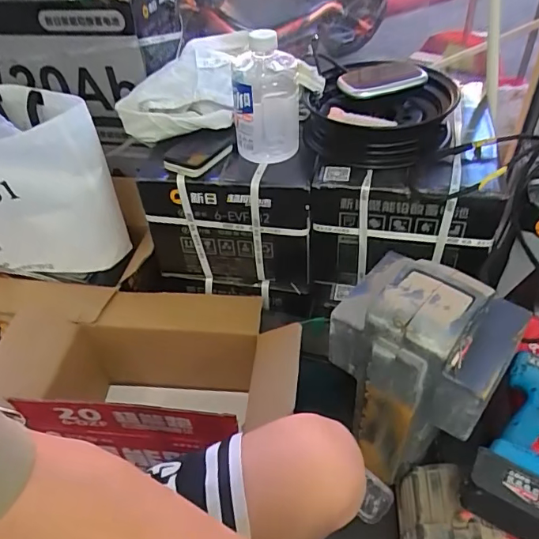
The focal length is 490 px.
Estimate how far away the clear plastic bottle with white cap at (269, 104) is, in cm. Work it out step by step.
Endpoints: (266, 29), (265, 164)
Real size ≈ 20.2 cm
Size in pixels = √((266 − 265)² + (164 − 29)²) = 135 px
Depth = focal length × real size / size in pixels = 490 × 20.2 / 135 = 73.3 cm
